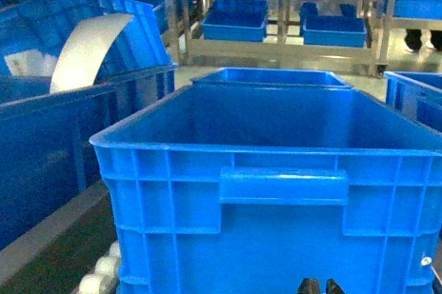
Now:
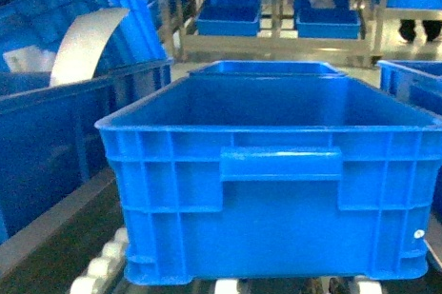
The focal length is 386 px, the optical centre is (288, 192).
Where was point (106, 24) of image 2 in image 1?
[109, 30]
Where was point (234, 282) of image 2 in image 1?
out of view
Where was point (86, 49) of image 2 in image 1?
[87, 55]
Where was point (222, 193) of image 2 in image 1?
[221, 215]
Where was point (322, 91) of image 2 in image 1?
[327, 105]
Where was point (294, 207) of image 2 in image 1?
[296, 231]
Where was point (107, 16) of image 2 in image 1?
[110, 22]
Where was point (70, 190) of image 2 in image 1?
[66, 200]
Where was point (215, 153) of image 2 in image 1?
[215, 173]
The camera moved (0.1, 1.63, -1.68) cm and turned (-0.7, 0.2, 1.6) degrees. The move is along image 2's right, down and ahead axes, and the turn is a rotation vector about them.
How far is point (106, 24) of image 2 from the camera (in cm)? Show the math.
In image 1: (109, 30)
Lens distortion: small
With the camera's turn undone = (109, 30) rotated by (0.7, -0.2, -1.6) degrees = (102, 29)
Shift in y = 29 - 24 = 5 px, too small to triangulate
Depth by eye ~ 64.7 cm
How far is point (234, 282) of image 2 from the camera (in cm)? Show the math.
In image 1: out of view, so can't triangulate
Depth by eye ~ 39.3 cm
